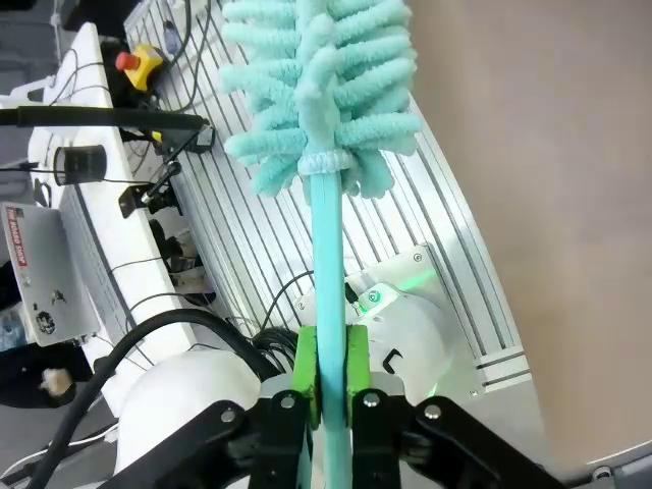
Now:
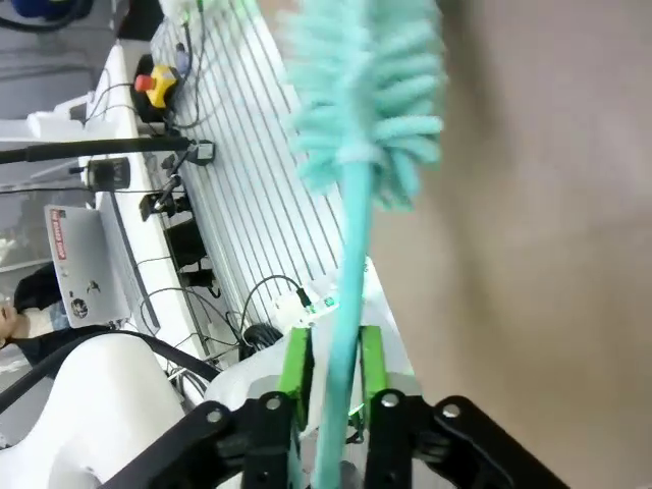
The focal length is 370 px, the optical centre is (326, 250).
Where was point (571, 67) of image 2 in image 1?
[584, 90]
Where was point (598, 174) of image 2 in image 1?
[607, 158]
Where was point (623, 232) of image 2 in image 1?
[626, 194]
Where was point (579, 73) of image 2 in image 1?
[589, 94]
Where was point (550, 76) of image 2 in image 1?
[571, 96]
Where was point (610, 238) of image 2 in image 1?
[619, 199]
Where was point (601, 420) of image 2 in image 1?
[633, 331]
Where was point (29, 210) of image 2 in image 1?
out of view
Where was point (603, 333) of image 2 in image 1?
[624, 264]
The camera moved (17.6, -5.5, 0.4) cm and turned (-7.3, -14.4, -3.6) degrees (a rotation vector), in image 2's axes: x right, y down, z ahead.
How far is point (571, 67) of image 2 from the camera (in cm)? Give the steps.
In image 1: (584, 90)
Lens distortion: too large to triangulate
Depth by eye ≈ 19.0 cm
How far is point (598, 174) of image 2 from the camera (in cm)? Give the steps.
In image 1: (607, 158)
Lens distortion: too large to triangulate
Depth by eye ≈ 19.5 cm
